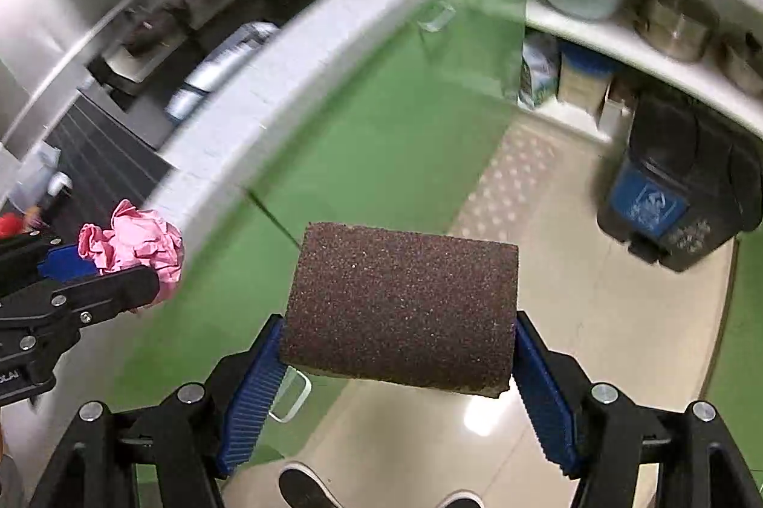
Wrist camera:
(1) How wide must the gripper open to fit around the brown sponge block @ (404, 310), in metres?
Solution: 0.046 metres
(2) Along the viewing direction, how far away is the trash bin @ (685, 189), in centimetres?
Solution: 62.9 centimetres
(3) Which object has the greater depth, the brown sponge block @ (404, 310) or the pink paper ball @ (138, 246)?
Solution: the pink paper ball
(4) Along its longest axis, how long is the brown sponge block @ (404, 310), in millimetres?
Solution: 68 millimetres
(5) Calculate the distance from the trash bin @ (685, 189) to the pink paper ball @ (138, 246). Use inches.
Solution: 35.4 inches
